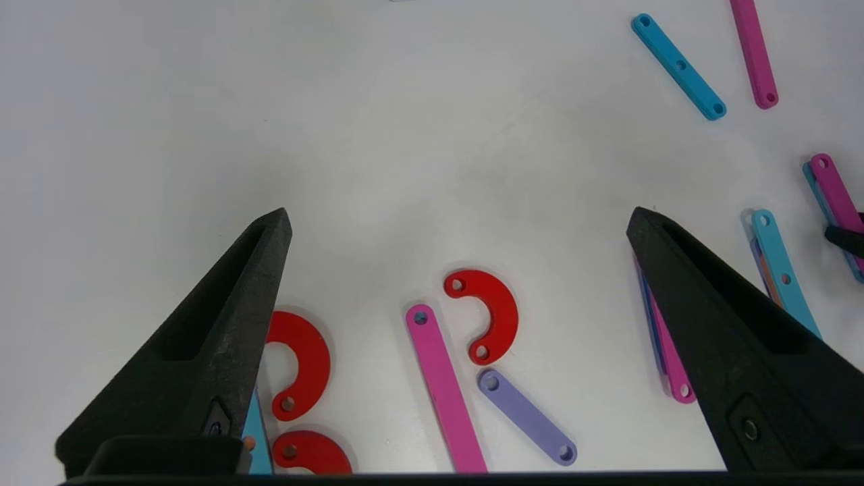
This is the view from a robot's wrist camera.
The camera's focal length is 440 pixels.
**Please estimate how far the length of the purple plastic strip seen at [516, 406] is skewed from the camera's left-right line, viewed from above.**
about 42°

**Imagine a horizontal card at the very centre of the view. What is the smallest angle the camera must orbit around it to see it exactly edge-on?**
about 75°

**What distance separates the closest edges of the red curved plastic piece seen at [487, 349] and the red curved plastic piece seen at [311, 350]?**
about 8.9 centimeters

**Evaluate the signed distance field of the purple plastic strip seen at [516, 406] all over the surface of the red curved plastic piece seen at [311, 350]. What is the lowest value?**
about 10.2 centimeters

